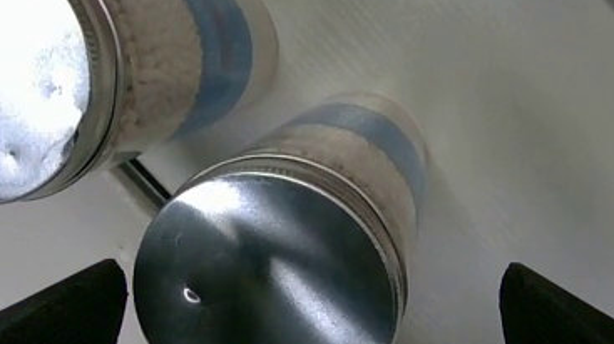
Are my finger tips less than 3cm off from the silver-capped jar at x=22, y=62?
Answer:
No
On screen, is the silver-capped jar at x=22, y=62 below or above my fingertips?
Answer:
Above
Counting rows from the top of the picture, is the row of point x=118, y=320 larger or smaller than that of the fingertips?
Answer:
Larger
